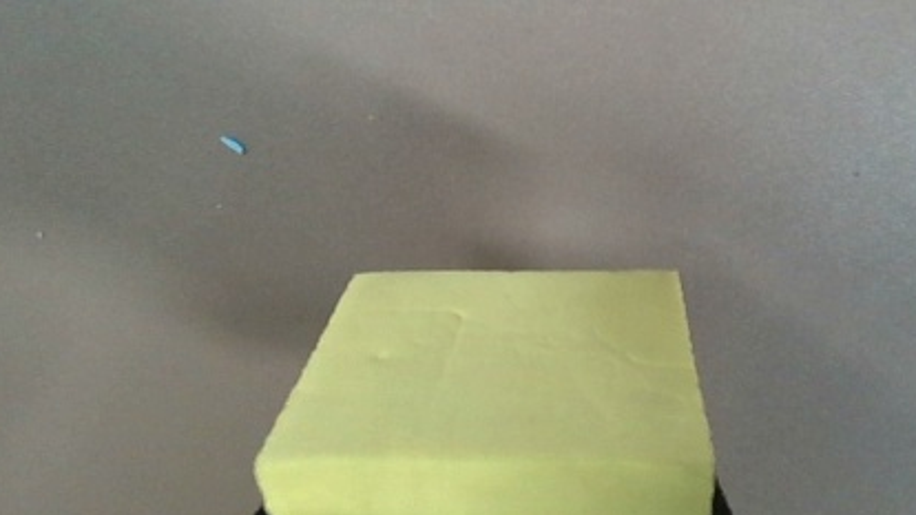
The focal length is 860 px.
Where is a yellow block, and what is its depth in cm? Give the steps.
Pixel: (483, 467)
Opposite edges: (262, 488), (711, 488)
Apparent span = 711 - 262 = 449 px
Real span ≈ 6.2 cm
Distance = focal length · real span / apparent span = 860 · 6.2 / 449 = 11.9 cm
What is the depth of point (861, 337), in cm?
24.5
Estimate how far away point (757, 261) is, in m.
0.239
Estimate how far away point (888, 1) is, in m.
0.223
